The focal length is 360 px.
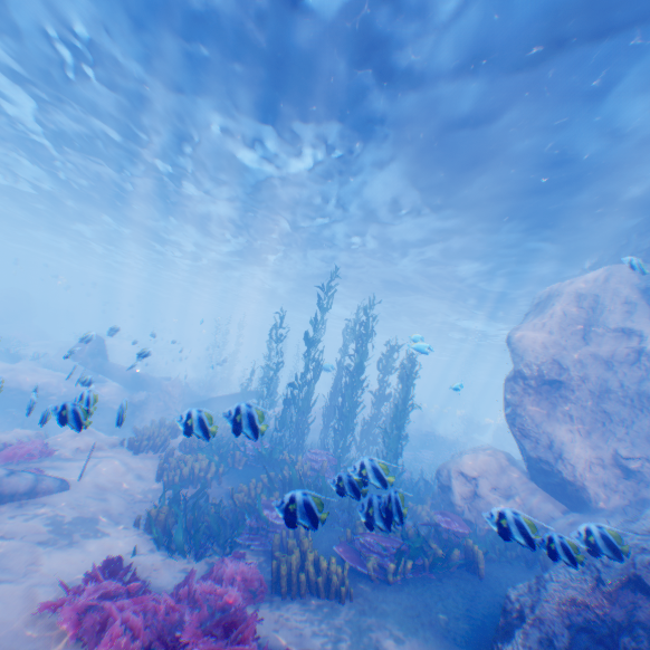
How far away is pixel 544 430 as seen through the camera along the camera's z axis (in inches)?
423

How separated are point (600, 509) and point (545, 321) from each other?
19.7ft

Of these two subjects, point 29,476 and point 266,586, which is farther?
point 29,476

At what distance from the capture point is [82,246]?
42878 mm

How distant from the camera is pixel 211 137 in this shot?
14810 millimetres

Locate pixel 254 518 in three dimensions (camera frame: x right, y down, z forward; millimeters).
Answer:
(-1680, 4576, 8539)

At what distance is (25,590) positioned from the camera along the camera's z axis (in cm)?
552

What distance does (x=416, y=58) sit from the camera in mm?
9194

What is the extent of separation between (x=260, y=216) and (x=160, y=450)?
14211 millimetres

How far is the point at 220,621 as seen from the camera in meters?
4.81

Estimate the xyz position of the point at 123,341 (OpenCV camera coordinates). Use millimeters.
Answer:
(-21039, 1659, 37250)

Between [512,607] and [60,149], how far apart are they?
25952 mm

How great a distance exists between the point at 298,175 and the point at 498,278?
13.8m

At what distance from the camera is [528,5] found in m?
7.42

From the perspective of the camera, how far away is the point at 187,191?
20.5 m

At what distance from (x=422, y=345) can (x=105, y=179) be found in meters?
21.8

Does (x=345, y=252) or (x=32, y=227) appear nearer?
(x=345, y=252)

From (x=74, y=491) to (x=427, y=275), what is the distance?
21615mm

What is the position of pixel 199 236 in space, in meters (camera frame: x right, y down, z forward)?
(-9.93, -7.04, 28.07)

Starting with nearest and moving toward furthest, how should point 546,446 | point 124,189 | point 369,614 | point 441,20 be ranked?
point 369,614 < point 441,20 < point 546,446 < point 124,189

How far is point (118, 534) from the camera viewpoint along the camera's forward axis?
7782 millimetres

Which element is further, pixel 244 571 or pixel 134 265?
pixel 134 265

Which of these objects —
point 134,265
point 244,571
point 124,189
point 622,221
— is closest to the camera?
point 244,571
